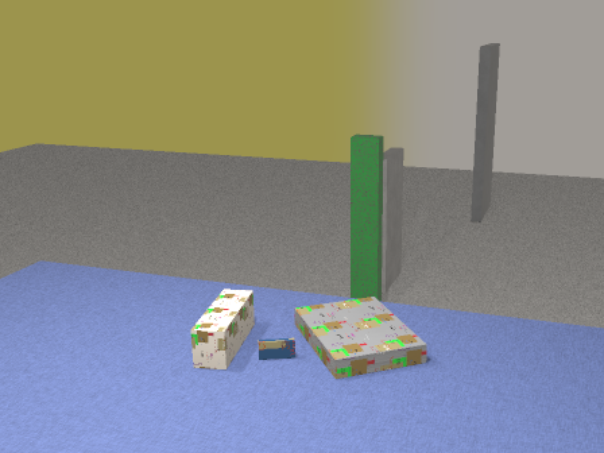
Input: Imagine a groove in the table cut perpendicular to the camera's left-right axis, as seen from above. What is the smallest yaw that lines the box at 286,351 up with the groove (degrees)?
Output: 87°
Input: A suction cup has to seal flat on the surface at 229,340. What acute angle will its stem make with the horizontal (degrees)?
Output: 1°
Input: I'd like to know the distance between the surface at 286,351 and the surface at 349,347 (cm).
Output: 9.7 centimetres
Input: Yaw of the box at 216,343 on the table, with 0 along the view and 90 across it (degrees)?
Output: 11°
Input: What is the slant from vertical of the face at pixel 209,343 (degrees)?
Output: 0°
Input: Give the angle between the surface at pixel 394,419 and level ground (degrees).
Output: 0°
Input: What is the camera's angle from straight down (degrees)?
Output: 74°
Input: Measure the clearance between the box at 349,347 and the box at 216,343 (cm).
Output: 6.5 centimetres
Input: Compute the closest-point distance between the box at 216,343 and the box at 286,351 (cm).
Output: 3.7 centimetres
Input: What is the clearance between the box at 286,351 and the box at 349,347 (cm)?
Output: 3.1 centimetres
